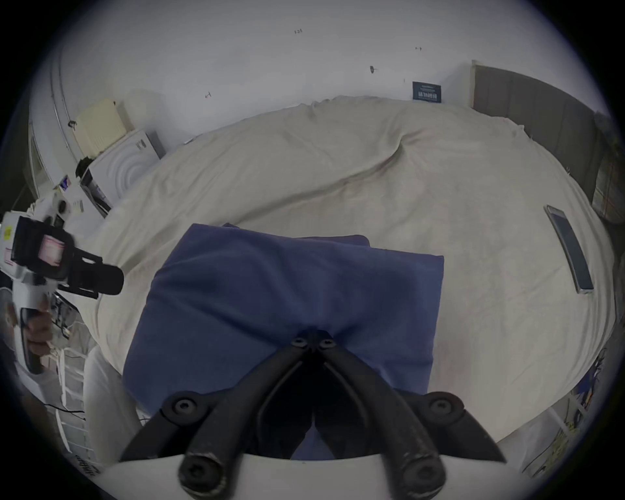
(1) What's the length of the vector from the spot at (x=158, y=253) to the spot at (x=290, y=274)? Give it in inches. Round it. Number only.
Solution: 9
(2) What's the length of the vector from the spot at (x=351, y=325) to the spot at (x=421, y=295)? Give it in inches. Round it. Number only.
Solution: 2
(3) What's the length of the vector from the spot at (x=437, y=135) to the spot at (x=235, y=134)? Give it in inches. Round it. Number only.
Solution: 25
